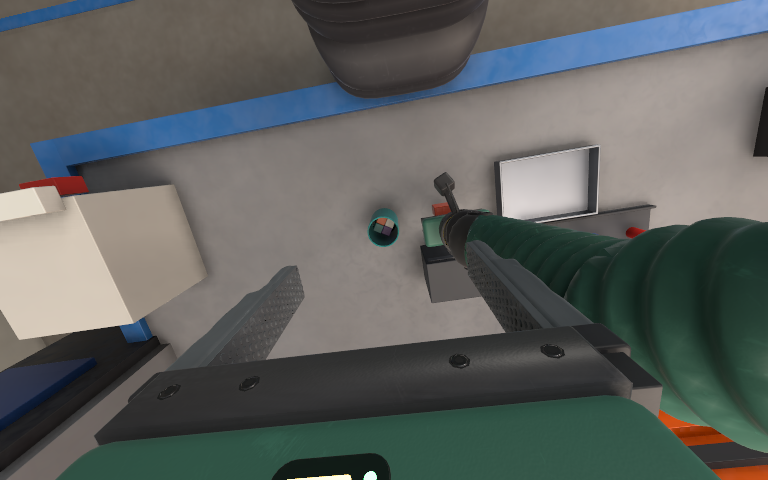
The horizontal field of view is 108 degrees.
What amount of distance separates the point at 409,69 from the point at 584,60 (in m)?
0.362

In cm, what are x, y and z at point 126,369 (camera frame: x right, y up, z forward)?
(-63.9, -32.1, 69.1)

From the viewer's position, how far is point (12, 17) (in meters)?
1.339

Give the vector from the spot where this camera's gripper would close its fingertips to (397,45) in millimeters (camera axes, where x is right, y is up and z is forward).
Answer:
(24, 346, 281)

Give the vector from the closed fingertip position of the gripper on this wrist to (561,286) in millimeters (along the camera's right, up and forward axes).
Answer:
(91, -3, -44)

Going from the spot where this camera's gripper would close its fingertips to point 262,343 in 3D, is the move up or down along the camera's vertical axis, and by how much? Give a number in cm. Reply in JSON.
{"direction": "down", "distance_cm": 2.8}

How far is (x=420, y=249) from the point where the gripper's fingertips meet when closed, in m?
0.515

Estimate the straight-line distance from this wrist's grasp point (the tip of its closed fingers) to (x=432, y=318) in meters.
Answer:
0.606

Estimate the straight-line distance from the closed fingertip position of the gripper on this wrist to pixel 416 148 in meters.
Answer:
0.501

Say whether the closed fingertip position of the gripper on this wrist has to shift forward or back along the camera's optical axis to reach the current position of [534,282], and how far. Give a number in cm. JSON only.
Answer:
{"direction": "back", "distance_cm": 7.1}

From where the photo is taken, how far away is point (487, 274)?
14.0 centimetres

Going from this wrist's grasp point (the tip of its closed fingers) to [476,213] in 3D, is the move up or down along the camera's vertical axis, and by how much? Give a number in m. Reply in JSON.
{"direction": "up", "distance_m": 0.051}

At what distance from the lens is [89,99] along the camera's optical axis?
1437 mm

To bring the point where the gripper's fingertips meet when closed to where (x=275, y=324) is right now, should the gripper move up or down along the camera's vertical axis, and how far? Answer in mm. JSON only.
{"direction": "down", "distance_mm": 24}

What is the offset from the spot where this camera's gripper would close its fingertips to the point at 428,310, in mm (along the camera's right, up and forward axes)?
(119, -167, 554)

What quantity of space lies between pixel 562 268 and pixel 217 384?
0.514 ft

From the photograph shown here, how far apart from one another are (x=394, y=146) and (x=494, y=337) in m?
0.603

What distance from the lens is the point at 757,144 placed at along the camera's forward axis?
599 mm

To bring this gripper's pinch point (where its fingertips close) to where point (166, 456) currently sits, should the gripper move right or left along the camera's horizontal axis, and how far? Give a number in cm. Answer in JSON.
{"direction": "left", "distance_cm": 3.9}

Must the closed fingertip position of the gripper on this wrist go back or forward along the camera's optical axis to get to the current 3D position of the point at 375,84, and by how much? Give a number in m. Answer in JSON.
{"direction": "forward", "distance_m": 0.325}
